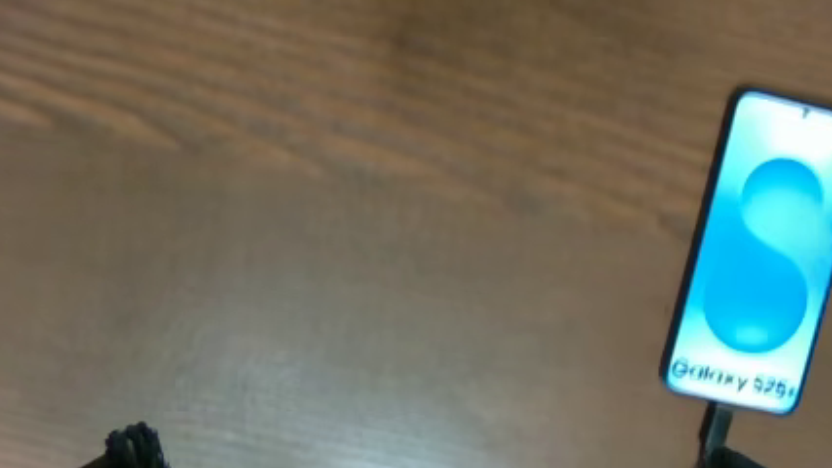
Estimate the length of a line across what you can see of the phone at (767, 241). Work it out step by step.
True size ≈ 15.8 cm
Edge pixels: (725, 403), (805, 101)
Size in pixels = √((805 - 725)² + (403 - 101)²) = 312 px
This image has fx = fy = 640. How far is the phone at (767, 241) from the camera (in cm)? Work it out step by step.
Distance = focal length × true size / size in pixels = 640 × 15.8 / 312 = 32.4 cm
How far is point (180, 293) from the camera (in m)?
0.311
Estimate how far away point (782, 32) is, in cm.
32.0
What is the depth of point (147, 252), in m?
0.307
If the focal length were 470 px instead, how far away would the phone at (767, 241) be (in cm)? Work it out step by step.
Distance = focal length × true size / size in pixels = 470 × 15.8 / 312 = 23.8 cm
